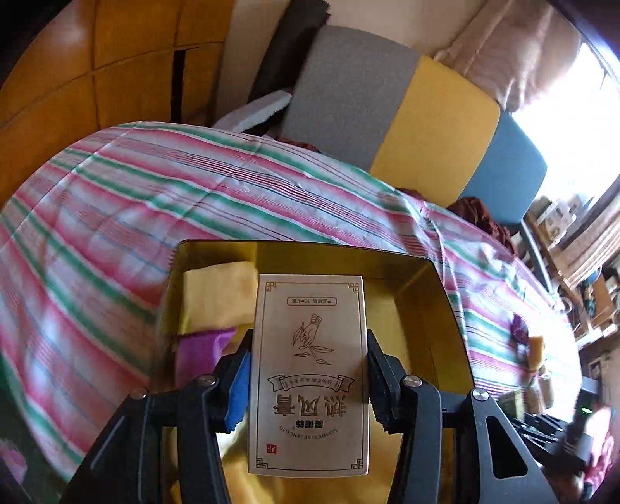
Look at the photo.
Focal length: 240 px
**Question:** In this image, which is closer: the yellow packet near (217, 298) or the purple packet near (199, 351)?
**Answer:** purple packet

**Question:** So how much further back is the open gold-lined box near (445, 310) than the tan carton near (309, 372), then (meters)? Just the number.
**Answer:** 0.131

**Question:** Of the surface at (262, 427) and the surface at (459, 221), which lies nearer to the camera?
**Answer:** surface at (262, 427)

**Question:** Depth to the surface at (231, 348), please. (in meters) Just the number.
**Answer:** 0.182

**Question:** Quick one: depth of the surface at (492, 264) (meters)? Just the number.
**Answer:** 0.376

